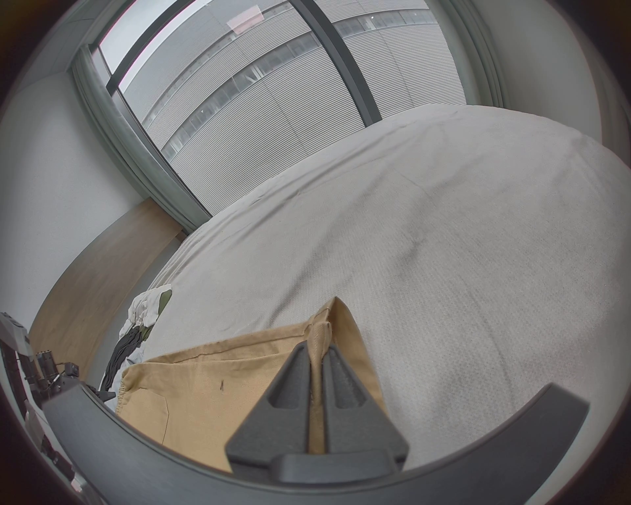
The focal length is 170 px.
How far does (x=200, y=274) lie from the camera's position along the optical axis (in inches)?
15.11

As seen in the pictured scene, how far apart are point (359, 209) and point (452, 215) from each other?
116 millimetres

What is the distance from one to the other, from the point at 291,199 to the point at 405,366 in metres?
0.39

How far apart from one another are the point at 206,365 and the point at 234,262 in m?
0.21

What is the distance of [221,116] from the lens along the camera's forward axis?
811mm

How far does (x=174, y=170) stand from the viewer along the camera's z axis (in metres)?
0.98

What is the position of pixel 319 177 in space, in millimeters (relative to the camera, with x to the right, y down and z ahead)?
(12, -197, 413)

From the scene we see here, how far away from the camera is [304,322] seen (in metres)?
0.13

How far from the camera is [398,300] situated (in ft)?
0.36

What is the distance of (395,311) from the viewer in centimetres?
10.5

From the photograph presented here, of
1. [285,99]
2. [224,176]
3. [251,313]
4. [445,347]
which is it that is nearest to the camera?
[445,347]

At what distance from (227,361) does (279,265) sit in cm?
13.0

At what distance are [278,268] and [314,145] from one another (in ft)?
3.40

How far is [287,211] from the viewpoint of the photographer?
347mm

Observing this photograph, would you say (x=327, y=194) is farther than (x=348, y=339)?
Yes

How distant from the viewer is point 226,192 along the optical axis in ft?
3.70

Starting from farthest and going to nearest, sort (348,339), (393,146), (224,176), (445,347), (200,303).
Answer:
(224,176)
(393,146)
(200,303)
(348,339)
(445,347)

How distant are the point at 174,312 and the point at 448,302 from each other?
0.50 metres

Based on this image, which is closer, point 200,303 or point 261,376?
point 261,376

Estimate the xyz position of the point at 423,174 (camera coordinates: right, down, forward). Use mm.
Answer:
(154, -112, 201)

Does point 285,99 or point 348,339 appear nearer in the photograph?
point 348,339

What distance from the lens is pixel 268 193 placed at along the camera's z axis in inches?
23.26

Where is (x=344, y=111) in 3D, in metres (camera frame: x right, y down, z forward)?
(0.186, -0.877, 0.851)
